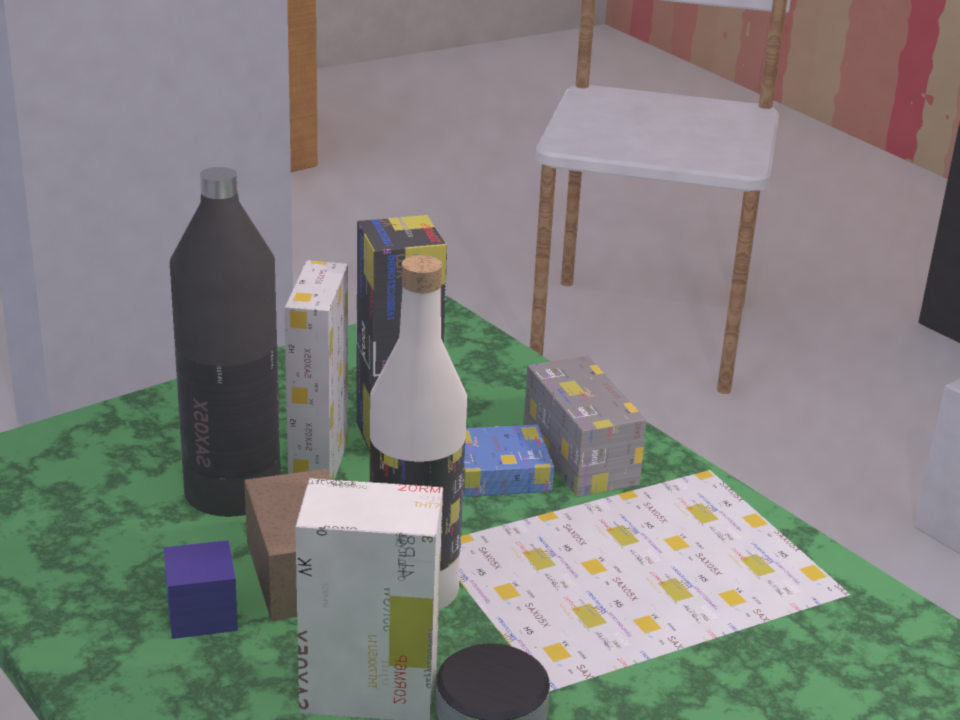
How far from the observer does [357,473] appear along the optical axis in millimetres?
1431

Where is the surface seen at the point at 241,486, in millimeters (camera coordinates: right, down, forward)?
(-211, 112, 1348)

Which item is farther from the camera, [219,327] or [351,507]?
[219,327]

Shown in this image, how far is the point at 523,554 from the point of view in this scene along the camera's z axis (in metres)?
1.330

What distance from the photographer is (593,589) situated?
4.234 feet

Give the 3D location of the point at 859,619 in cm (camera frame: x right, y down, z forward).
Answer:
(31.7, 21.7, 127.0)

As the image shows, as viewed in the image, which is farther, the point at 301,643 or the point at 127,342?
the point at 127,342

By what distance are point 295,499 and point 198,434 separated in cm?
11.7

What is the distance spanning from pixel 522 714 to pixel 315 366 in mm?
382

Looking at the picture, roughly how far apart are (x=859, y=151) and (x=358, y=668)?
3.386 meters

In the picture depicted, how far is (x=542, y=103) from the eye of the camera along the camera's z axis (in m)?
4.439

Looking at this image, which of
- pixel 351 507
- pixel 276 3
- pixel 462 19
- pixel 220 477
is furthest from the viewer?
pixel 462 19

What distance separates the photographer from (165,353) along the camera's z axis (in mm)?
2744

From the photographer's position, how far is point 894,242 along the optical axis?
367.7 centimetres

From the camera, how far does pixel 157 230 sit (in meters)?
2.626

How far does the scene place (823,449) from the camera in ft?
9.310

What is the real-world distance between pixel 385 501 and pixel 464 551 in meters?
0.254
